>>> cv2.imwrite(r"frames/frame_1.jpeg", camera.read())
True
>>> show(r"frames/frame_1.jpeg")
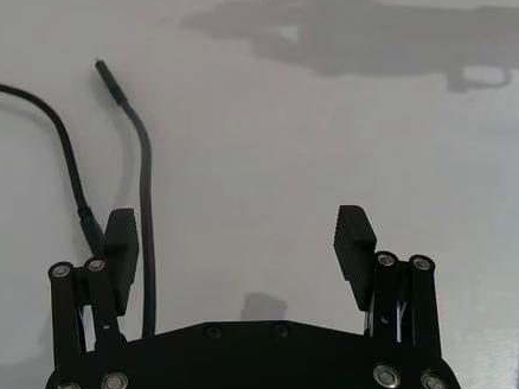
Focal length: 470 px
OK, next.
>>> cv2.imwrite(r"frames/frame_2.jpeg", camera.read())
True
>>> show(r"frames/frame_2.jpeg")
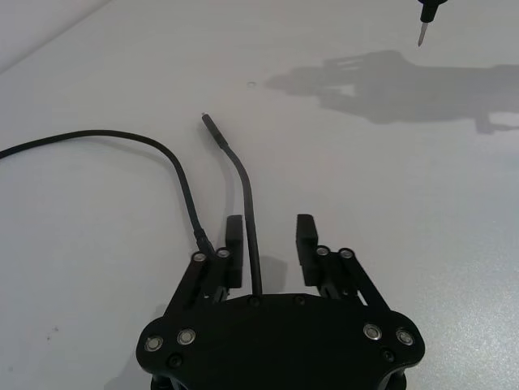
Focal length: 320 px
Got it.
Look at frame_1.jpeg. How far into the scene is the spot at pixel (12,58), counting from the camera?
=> 11 inches
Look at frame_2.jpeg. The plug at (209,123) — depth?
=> 10 inches
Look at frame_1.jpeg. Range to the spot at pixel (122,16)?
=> 12 inches
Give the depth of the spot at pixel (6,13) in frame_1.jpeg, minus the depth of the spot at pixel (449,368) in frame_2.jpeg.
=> 6 inches
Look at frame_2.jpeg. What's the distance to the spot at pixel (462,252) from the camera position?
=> 7 inches
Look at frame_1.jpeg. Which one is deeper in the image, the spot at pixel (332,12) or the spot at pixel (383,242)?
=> the spot at pixel (332,12)
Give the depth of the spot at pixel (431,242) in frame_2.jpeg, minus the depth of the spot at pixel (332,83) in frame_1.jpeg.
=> -4 inches
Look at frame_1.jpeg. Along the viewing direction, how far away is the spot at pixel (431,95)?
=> 11 inches
